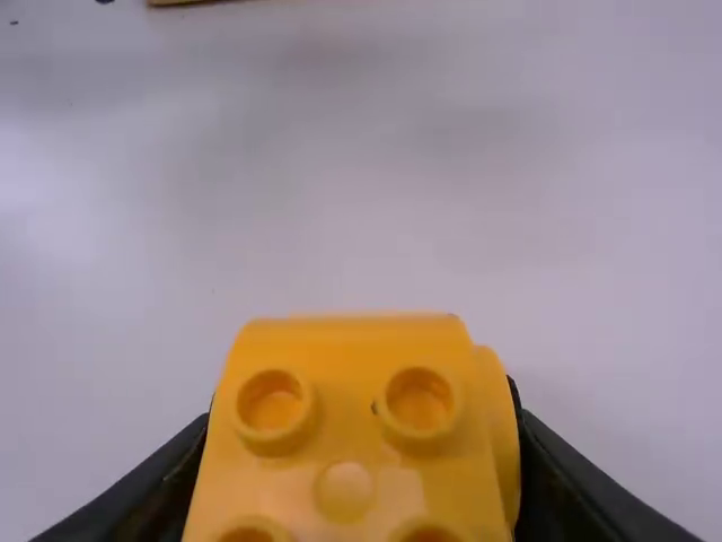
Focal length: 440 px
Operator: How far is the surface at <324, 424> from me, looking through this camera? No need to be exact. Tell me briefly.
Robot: I'd say 3 inches.
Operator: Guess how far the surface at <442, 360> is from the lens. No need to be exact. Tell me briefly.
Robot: About 3 inches.
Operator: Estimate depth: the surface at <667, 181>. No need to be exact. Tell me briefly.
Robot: 7 inches, roughly.
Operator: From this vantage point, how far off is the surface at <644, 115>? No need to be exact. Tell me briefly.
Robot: The surface at <644, 115> sits about 8 inches away.
